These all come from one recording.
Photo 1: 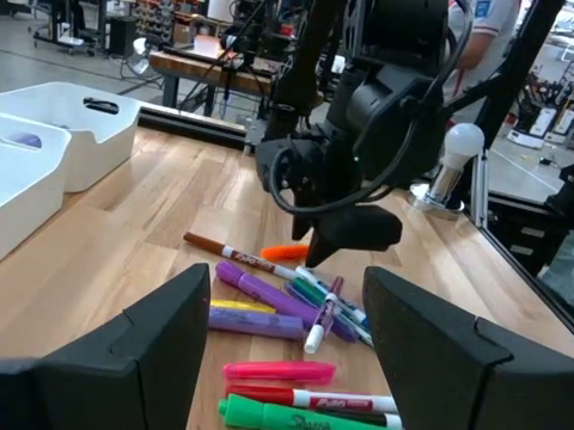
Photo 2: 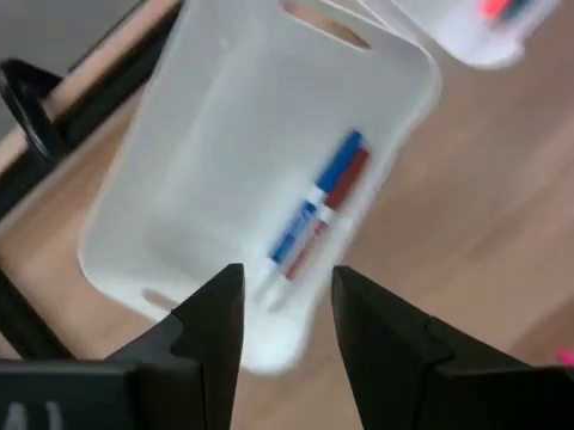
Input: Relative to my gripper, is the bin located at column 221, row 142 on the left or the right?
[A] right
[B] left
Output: B
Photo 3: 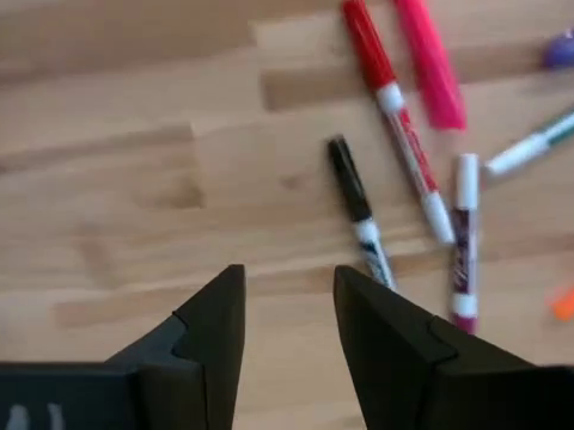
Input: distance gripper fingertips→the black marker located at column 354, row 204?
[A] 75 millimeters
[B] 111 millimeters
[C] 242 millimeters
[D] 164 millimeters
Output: B
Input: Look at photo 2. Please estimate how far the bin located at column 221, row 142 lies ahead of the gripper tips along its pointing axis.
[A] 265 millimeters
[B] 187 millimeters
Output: B
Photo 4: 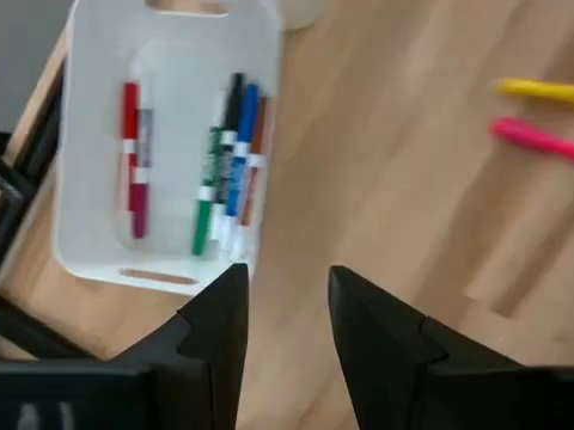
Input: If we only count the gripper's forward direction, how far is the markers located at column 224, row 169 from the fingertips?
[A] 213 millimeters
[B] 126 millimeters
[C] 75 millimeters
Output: A
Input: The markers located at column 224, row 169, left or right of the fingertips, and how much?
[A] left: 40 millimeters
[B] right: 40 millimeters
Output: A
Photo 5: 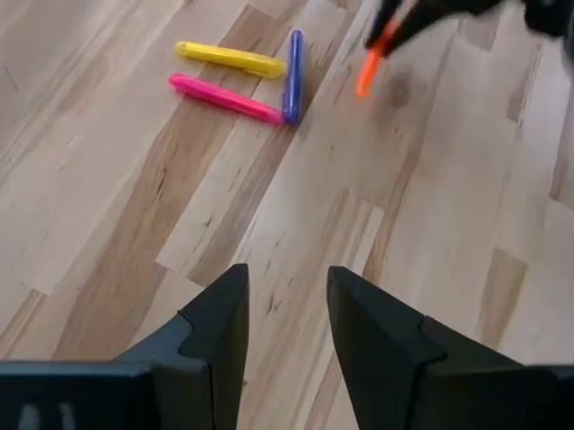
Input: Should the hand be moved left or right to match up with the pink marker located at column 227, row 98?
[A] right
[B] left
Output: B
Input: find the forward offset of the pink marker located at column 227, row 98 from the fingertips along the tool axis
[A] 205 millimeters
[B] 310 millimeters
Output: A
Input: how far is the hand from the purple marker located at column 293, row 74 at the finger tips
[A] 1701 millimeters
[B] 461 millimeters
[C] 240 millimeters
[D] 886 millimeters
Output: C
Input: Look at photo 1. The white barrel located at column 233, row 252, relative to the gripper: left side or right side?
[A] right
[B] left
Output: B
